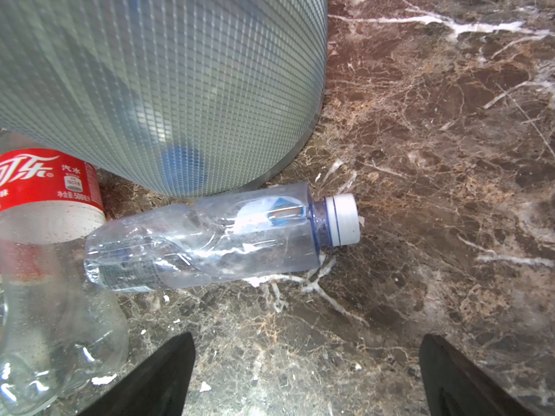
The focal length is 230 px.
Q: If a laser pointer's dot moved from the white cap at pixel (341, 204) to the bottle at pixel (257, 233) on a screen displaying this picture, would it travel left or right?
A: Left
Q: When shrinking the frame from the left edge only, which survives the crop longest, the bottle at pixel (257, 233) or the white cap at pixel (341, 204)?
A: The white cap
